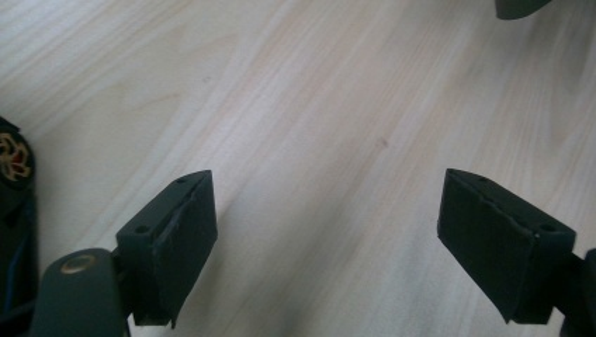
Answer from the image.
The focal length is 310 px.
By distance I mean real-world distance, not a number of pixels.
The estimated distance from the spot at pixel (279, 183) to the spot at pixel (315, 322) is 56 mm.
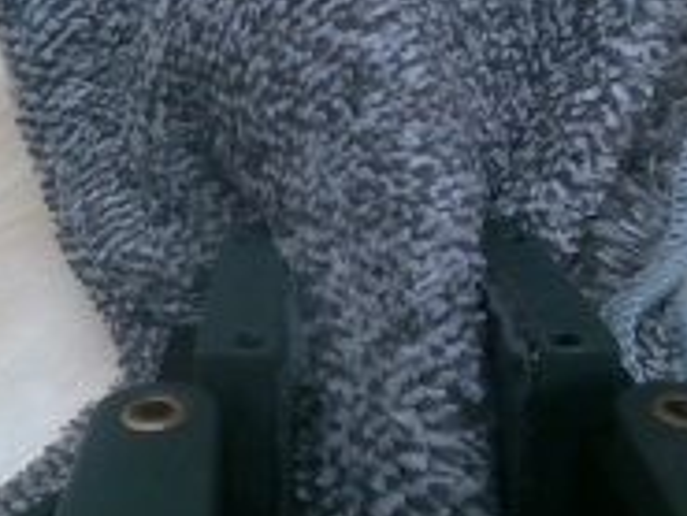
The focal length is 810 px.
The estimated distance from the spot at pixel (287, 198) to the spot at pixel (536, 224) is 29 mm.
